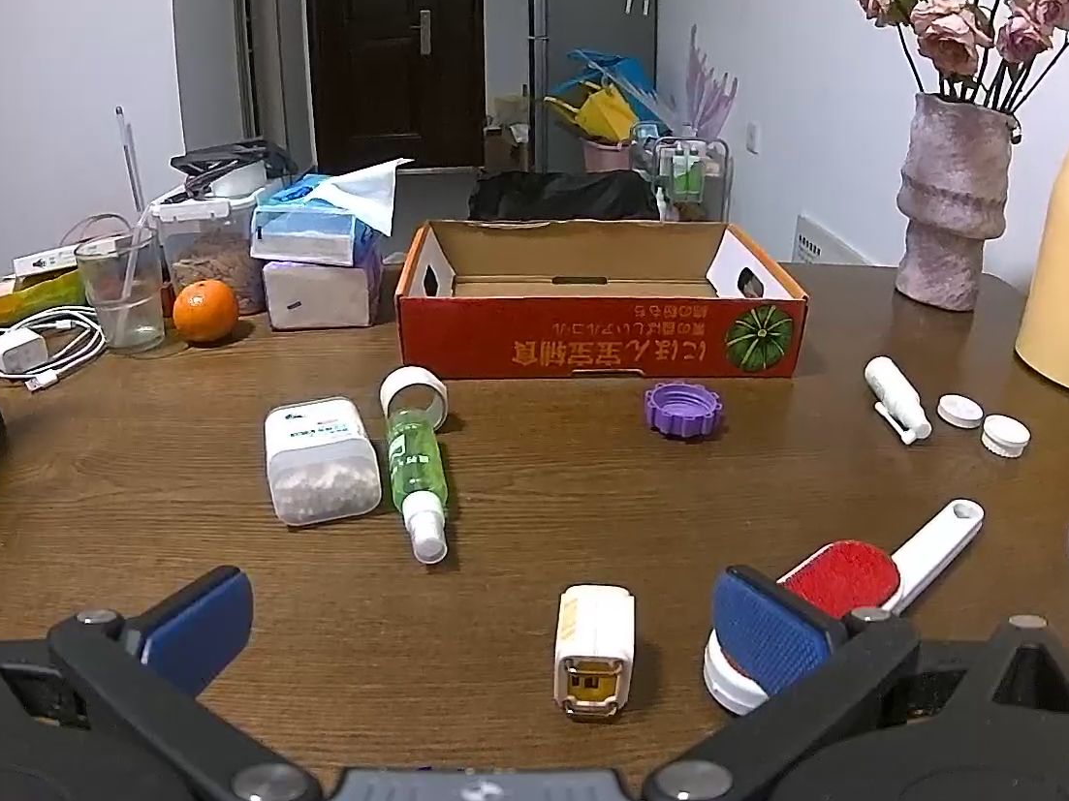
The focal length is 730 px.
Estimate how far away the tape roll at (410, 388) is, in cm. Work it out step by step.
Actual size ≈ 4.9 cm
Opposite edges: (380, 387), (448, 402)
Size in pixels = √((448 − 380)² + (402 − 387)²) = 70 px
Distance from the camera = focal length × actual size / size in pixels = 730 × 4.9 / 70 = 51.1 cm
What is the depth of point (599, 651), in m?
0.289
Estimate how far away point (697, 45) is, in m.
2.409
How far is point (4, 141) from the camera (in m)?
2.555
